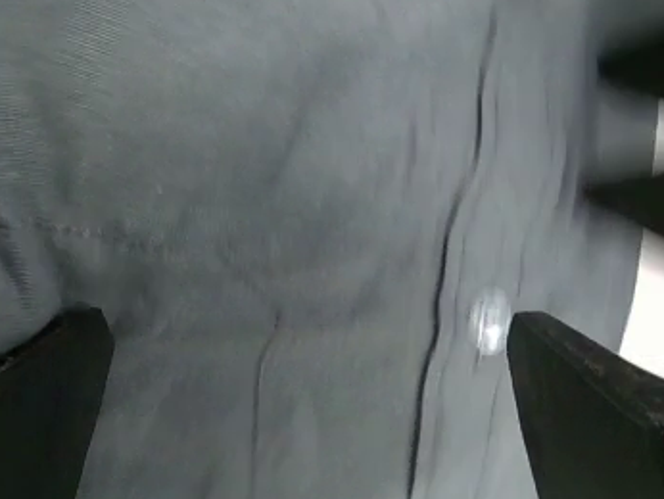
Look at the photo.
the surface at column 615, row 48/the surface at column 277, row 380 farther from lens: The surface at column 615, row 48
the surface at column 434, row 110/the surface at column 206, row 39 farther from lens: The surface at column 434, row 110
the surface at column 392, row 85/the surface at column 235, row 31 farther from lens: The surface at column 392, row 85
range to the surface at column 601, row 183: 19.0 cm
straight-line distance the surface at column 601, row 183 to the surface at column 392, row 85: 5.9 cm
